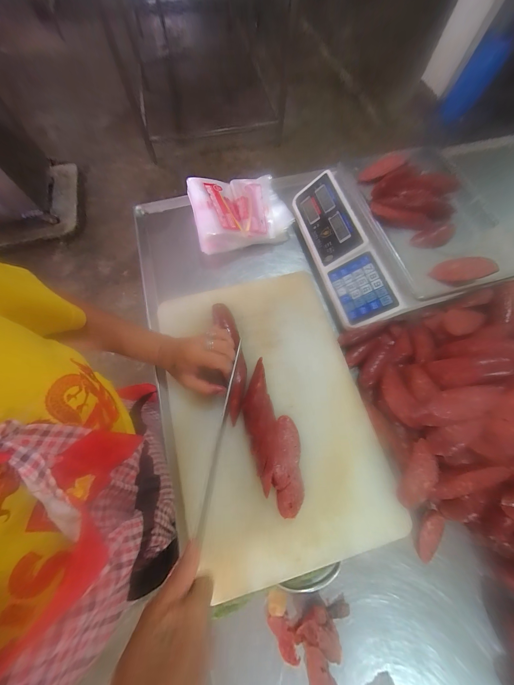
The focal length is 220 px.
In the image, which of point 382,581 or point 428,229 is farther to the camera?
point 428,229

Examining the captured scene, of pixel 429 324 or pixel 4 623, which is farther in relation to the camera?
pixel 429 324

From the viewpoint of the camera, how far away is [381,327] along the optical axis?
38.6cm

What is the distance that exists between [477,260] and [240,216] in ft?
1.364

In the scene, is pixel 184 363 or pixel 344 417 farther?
pixel 344 417

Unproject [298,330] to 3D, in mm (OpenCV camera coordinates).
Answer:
(74, -21, 402)

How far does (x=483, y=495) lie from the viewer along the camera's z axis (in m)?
0.303

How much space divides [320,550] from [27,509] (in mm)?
321

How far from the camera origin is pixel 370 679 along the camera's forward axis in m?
0.271

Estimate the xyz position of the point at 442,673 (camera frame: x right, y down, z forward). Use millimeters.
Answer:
(227, 406, 275)

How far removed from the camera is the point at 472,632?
287 millimetres

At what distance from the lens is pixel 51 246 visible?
4.899 ft

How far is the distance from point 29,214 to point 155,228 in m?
1.564

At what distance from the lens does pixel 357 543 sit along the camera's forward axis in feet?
0.976

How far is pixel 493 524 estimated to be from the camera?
291 millimetres

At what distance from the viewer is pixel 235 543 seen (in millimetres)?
294

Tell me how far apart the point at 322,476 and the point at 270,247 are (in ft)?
1.451

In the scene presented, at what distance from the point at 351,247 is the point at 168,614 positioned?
525 millimetres

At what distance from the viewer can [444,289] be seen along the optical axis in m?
0.351

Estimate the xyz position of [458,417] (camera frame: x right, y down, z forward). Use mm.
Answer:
(273, 102, 305)

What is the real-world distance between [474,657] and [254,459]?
0.361m
